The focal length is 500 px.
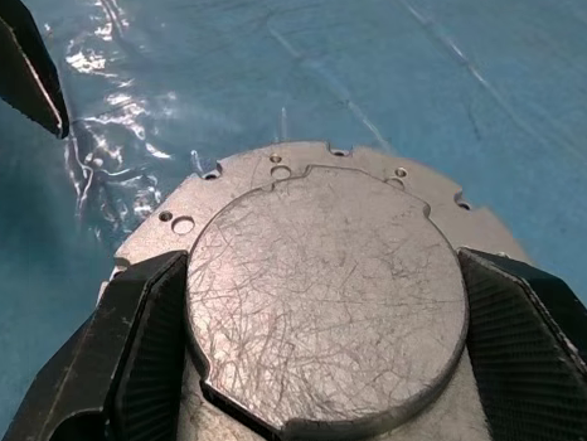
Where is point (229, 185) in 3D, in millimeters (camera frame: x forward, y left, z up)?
(114, 15, 8)

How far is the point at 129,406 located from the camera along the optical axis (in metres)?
0.063

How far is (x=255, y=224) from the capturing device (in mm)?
102

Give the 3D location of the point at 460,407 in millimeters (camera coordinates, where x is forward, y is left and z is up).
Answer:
(85, -28, -32)

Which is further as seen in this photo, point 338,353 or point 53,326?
point 53,326

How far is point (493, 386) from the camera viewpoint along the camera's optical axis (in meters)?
0.084

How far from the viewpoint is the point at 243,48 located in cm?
24.2

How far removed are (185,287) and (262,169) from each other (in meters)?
0.037

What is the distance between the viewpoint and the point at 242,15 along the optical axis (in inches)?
10.30

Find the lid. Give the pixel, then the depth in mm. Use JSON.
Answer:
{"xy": [321, 295], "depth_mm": 92}

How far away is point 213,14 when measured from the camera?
26.3 centimetres

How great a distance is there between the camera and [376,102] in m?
0.214

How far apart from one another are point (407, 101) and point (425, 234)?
0.126 meters

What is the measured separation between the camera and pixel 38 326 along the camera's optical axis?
0.477ft

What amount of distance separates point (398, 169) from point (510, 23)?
0.179 meters

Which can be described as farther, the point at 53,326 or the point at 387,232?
the point at 53,326

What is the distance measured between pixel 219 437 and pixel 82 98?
18.3 centimetres
